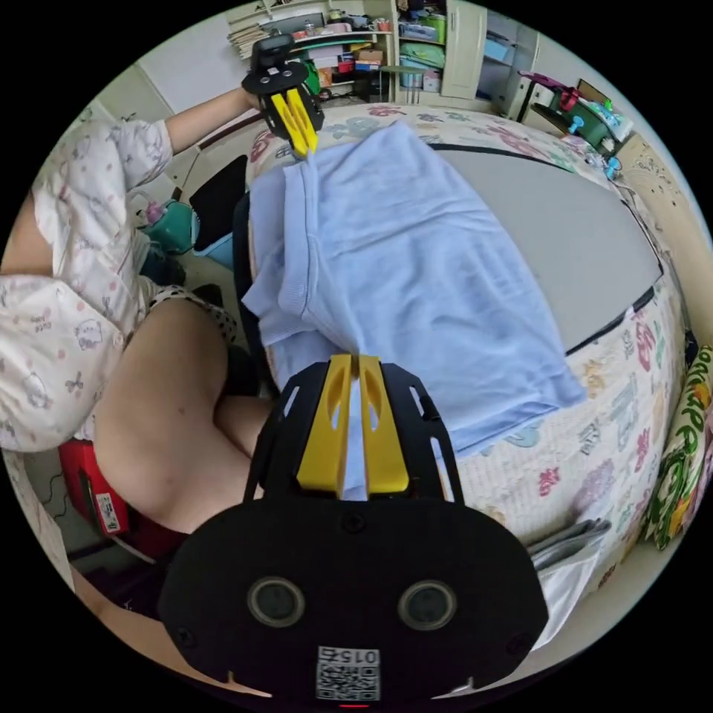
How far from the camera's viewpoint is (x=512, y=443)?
294 mm

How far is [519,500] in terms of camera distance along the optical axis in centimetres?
27.4

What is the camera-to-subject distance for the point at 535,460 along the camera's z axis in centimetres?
28.3

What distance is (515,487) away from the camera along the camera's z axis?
28.1 cm

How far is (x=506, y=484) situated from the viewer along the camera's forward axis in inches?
11.21

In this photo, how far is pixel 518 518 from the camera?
0.265 meters

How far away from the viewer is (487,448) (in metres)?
0.299

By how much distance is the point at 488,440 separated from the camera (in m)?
0.282
